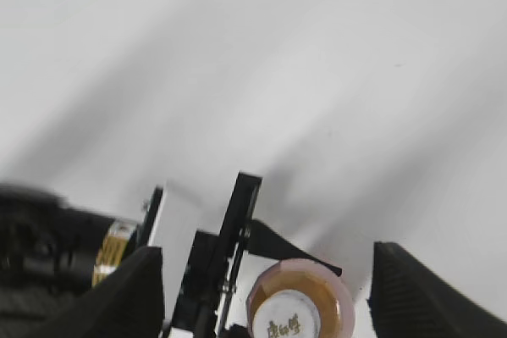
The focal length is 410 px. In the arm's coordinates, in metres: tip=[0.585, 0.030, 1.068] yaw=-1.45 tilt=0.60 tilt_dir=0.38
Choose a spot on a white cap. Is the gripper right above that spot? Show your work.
White cap: pixel (286, 322)
Spot straight below the gripper: (302, 262)
Gap right in the picture ~ -0.003 m
Gap up in the picture ~ -0.025 m
Picture right, in the arm's axes = (cos(yaw), sin(yaw)) = (cos(-1.45), sin(-1.45)) = (0.121, -0.993)
Picture up, in the arm's axes = (-sin(yaw), cos(yaw)) = (0.993, 0.121)
Move = gap right * picture right + gap up * picture up = -0.003 * (0.121, -0.993) + (-0.025) * (0.993, 0.121) = (-0.025, 0.000) m
Target = tip + move = (0.585, 0.030) + (-0.025, 0.000) = (0.560, 0.030) m
Length of the move = sqrt((-0.025)**2 + 0.000**2) = 0.025 m
Lined up (within 0.02 m)? 0.025 >= 0.02, so no
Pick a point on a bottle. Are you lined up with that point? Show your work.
Bottle: pixel (300, 305)
Spot straight below the gripper: (302, 262)
Gap right in the picture ~ 0.003 m
Gap up in the picture ~ -0.017 m
Picture right, in the arm's axes = (cos(yaw), sin(yaw)) = (cos(-1.45), sin(-1.45)) = (0.121, -0.993)
Picture up, in the arm's axes = (-sin(yaw), cos(yaw)) = (0.993, 0.121)
Move = gap right * picture right + gap up * picture up = 0.003 * (0.121, -0.993) + (-0.017) * (0.993, 0.121) = (-0.017, -0.005) m
Target = tip + move = (0.585, 0.030) + (-0.017, -0.005) = (0.568, 0.025) m
Length of the move = sqrt((-0.017)**2 + (-0.005)**2) = 0.018 m
Lined up (within 0.02 m)? 0.018 < 0.02, so yes
